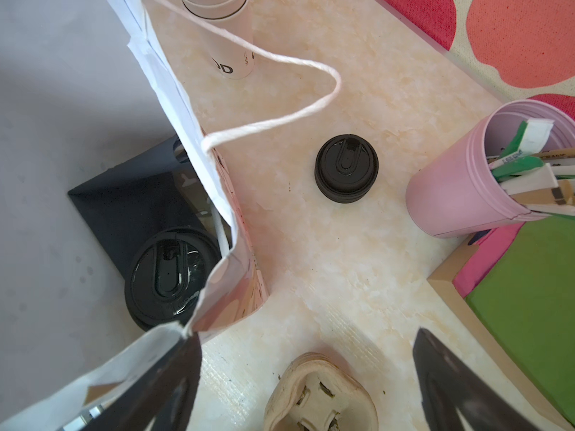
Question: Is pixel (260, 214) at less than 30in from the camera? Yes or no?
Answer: yes

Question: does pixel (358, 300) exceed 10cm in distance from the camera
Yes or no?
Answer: yes

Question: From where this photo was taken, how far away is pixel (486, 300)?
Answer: 28.2cm

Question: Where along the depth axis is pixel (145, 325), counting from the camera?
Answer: 21.6cm

